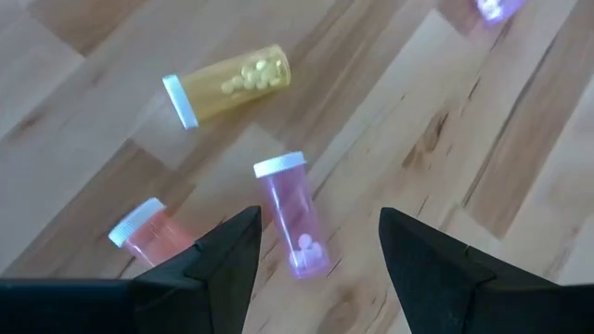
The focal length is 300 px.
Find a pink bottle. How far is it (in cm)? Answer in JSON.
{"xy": [296, 215], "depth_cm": 16.5}
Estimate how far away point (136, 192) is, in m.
0.16
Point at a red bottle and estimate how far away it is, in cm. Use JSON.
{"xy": [148, 235], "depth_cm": 15.4}
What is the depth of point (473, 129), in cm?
20.0
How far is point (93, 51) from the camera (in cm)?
15.8
